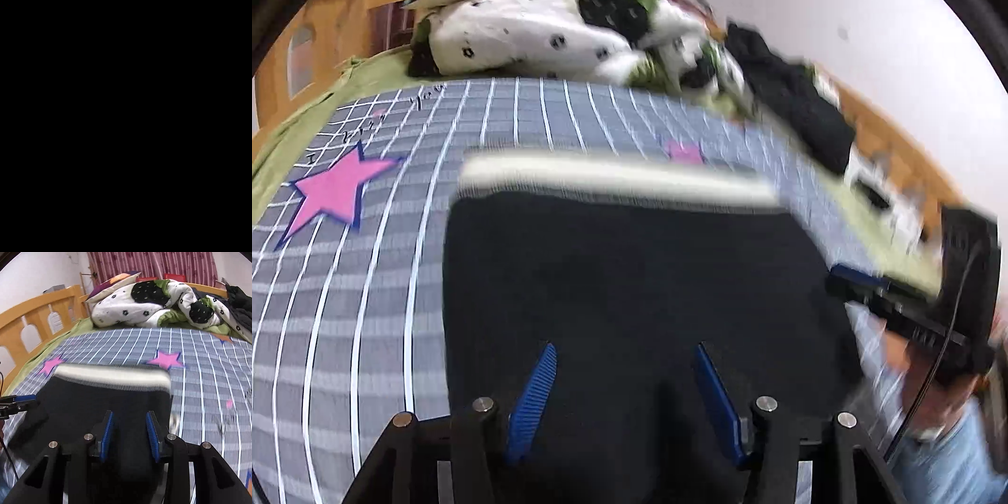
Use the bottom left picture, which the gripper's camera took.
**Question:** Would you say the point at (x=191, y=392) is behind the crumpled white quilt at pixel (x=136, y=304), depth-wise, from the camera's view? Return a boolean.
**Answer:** false

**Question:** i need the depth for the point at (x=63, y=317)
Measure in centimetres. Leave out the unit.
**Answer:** 79.2

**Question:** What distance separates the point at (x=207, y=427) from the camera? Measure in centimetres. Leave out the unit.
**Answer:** 16.3

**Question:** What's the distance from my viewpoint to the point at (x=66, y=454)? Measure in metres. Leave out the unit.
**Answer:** 0.060

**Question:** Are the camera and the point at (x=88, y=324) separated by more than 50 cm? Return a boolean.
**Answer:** true

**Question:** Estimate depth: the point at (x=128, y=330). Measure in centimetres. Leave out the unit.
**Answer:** 50.5

